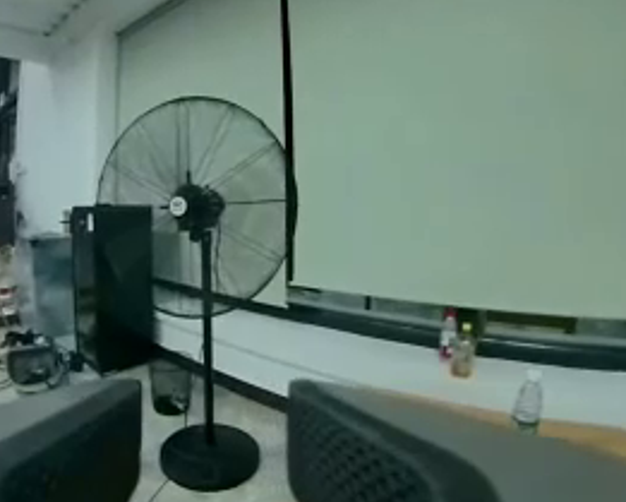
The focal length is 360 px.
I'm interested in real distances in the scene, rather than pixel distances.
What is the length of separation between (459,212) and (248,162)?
91.7cm

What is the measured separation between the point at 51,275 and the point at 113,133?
1.321m

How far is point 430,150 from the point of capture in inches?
61.64

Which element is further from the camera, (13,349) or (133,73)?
(133,73)

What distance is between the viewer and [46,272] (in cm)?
225.1

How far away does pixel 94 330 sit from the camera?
1935 mm

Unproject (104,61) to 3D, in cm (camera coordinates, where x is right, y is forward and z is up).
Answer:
(-173.3, 249.0, 164.3)

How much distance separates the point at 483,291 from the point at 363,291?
1.753 ft

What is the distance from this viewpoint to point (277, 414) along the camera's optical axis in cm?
184.6

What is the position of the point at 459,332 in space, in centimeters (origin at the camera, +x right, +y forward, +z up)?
(61.9, 155.4, -34.3)

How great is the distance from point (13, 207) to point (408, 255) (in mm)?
3894

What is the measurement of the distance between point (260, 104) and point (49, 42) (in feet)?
9.931

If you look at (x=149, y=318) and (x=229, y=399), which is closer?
(x=229, y=399)

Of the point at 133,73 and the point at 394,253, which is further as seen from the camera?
the point at 133,73

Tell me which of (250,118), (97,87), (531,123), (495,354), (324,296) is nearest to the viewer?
(250,118)

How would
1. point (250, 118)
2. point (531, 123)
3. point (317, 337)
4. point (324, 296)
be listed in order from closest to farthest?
point (250, 118), point (531, 123), point (317, 337), point (324, 296)

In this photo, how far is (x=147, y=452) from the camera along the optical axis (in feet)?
4.539

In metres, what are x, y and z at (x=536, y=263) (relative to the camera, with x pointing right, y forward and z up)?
(0.895, 1.432, -0.061)

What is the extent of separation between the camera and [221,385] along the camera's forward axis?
6.744 ft

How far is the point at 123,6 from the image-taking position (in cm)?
216.7

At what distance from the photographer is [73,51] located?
2638 mm

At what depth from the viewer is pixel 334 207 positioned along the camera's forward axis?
181.0cm

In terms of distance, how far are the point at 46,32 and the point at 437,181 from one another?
13.269 feet
